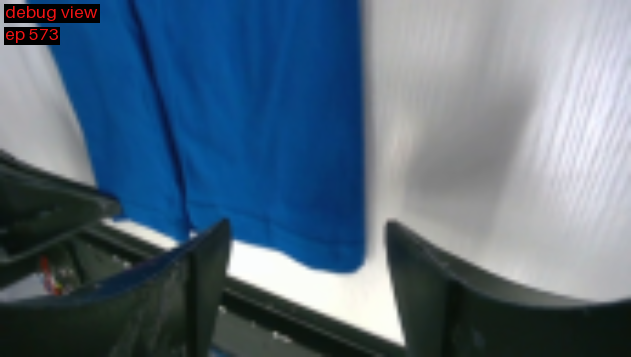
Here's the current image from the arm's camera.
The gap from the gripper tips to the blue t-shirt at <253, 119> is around 6.8 cm.
